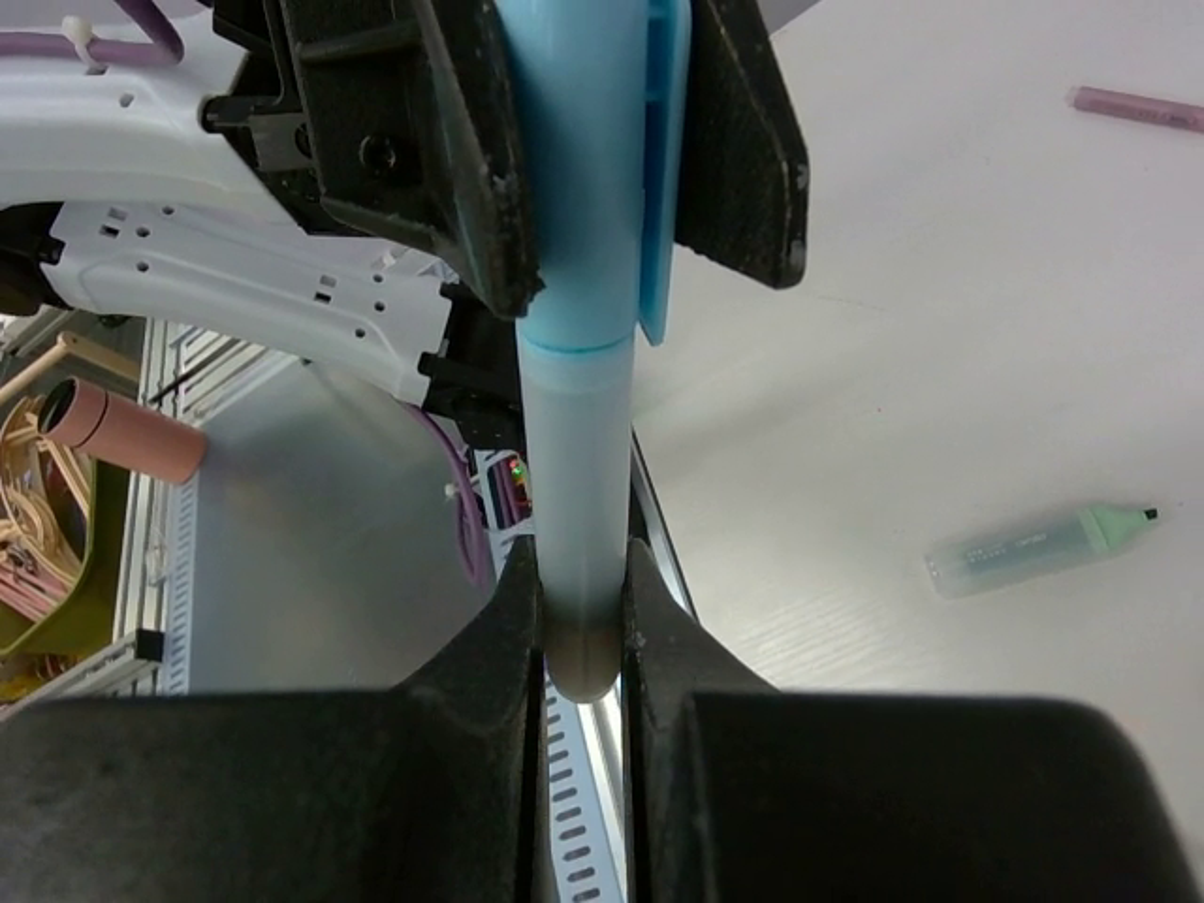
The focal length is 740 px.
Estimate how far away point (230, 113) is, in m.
0.232
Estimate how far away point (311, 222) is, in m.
0.269
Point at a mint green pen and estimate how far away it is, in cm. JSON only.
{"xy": [1077, 537], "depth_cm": 35.0}
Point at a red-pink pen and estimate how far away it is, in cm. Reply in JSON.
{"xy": [1118, 104], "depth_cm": 41.6}
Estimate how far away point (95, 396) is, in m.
0.691
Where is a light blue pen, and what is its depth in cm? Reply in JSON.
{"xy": [599, 64], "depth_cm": 6.5}
